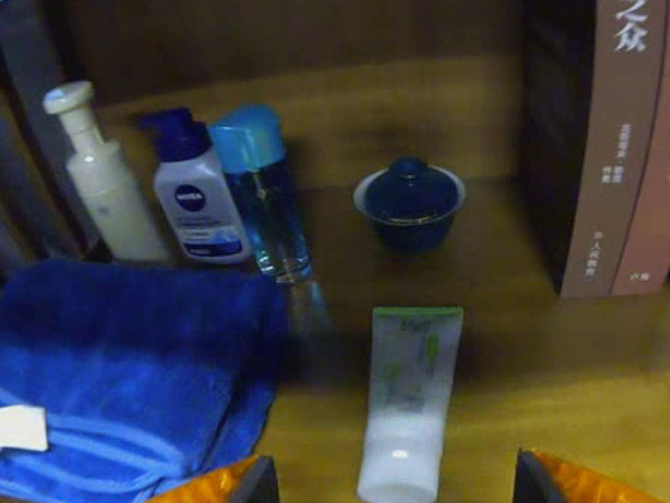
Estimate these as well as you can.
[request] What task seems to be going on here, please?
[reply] Possibly reaching for the white tube
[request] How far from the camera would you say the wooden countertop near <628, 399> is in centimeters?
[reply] Roughly 21.9 centimetres
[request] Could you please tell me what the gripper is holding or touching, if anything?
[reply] The gripper doesn't appear to be holding anything.
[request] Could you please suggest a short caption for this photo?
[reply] Toiletries and books on a wooden shelf
